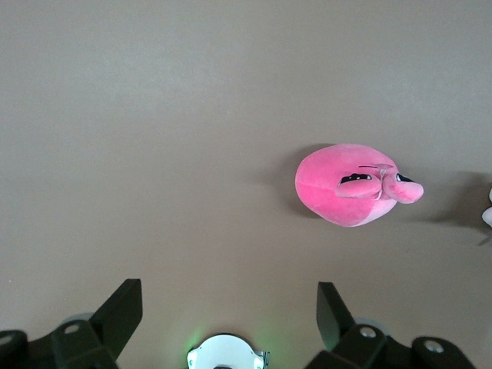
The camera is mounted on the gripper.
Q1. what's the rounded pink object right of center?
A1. It's a plush toy with a face, including eyes and a protruding nose.

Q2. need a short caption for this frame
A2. A pink plush toy with a face lies on a plain grey surface, with dark gripper parts at the bottom edge.

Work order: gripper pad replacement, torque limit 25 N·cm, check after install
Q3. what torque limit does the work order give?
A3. The torque limit is 25 N·cm.

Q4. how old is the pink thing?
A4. Can't tell its age from a photo.

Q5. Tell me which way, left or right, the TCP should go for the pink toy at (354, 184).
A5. right

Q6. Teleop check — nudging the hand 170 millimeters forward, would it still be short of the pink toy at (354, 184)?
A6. yes

